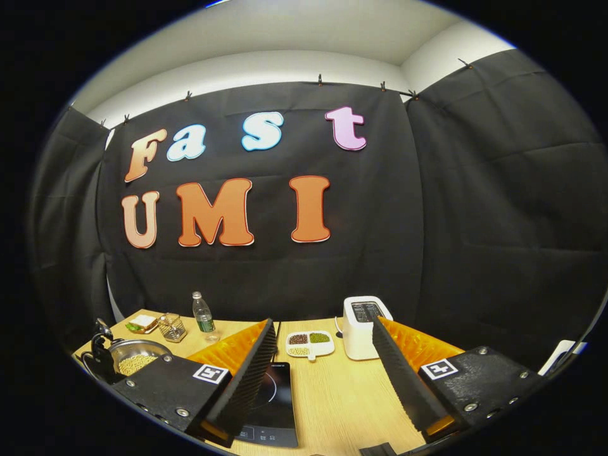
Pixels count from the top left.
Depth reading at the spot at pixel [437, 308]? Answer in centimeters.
Around 75.2 cm.
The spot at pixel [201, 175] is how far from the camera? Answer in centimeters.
Around 82.8 cm.
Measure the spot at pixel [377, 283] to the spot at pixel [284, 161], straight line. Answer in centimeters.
Around 74.7 cm.
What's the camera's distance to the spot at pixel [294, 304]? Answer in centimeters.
Around 83.4 cm.
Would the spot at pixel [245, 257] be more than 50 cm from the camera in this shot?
Yes.
